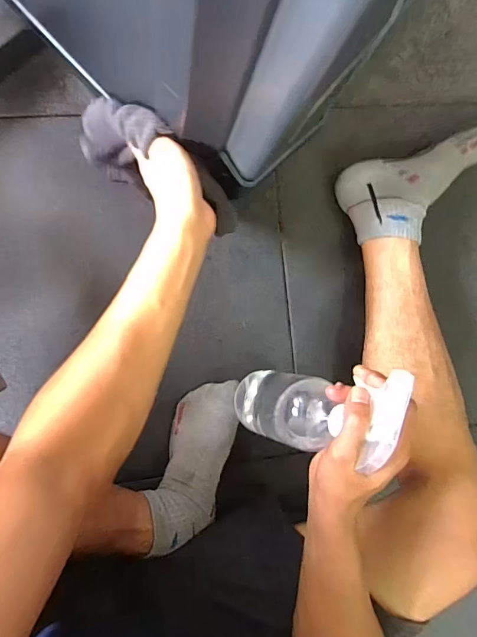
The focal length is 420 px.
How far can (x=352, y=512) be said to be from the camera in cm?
35.6

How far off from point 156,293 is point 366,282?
320mm

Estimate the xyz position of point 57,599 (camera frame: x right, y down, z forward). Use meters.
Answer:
(-0.179, 0.278, 0.417)

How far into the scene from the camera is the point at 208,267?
57.7 centimetres

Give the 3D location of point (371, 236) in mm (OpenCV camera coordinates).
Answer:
(176, -109, 559)

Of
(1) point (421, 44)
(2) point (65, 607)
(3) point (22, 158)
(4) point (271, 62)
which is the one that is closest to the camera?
(4) point (271, 62)

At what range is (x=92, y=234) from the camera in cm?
55.7

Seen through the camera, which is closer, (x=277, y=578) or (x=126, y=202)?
(x=277, y=578)

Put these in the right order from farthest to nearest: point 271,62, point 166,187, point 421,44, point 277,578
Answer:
point 421,44
point 277,578
point 166,187
point 271,62

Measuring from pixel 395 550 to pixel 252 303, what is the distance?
1.118 feet

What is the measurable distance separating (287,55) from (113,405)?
273 millimetres

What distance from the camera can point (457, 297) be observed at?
0.687 metres

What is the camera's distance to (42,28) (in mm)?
443

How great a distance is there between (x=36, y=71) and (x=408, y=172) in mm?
495

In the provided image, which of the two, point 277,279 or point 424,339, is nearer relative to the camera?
point 424,339

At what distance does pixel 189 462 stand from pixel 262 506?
10.5cm

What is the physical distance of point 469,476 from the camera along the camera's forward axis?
480mm

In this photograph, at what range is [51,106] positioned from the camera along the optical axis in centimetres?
54.4

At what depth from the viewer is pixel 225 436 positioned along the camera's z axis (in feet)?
1.735

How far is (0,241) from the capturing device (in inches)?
21.38

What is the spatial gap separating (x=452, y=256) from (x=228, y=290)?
37.5 cm

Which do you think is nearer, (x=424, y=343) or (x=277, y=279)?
(x=424, y=343)

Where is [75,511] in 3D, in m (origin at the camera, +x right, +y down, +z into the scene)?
(-0.119, 0.141, 0.308)
